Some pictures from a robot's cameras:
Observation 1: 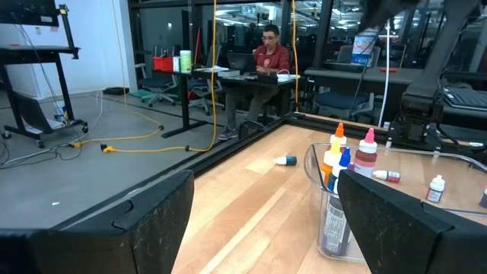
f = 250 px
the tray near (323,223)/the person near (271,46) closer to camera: The tray.
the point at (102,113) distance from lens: 3.8 m.
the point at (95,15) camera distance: 4.2 m.
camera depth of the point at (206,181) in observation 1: 0.5 m.
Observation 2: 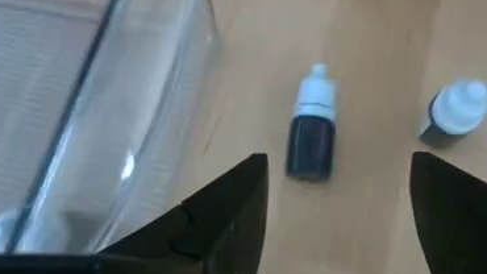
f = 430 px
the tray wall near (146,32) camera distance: 0.2 m.
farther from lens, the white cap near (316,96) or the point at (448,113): The white cap near (316,96).
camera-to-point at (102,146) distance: 0.2 m.
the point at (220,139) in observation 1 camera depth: 3.1 m.
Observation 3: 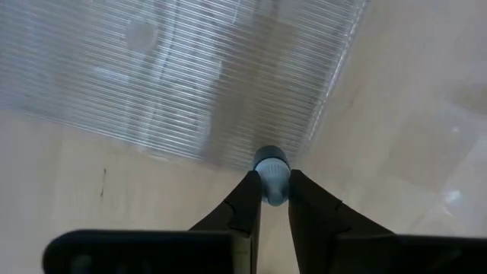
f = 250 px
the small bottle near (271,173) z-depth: 0.1 m.
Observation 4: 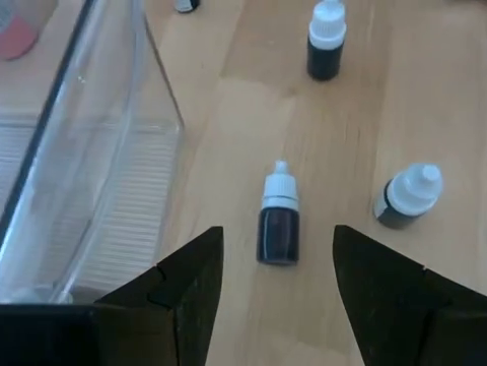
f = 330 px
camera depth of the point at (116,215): 0.2 m.
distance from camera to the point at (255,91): 0.2 m.
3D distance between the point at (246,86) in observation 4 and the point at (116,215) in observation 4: 0.1 m.
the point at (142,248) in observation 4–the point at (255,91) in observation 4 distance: 0.1 m.
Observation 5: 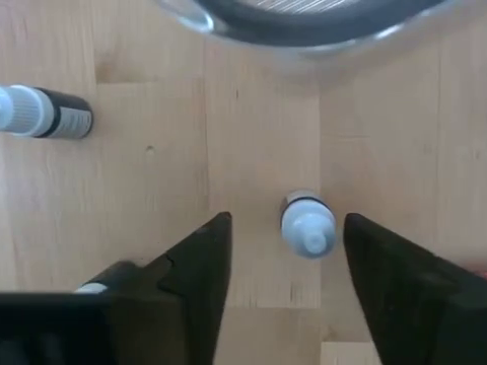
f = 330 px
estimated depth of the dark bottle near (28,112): 0.1 m.
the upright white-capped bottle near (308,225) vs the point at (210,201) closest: The upright white-capped bottle near (308,225).
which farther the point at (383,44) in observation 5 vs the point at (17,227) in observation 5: The point at (17,227) in observation 5.
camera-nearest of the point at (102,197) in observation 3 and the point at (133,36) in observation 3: The point at (133,36) in observation 3.
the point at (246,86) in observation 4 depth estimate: 0.2 m.
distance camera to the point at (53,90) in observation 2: 0.2 m.
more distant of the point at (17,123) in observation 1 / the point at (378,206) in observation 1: The point at (17,123) in observation 1.
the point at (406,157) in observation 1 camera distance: 0.6 m.
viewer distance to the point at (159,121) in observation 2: 0.2 m.
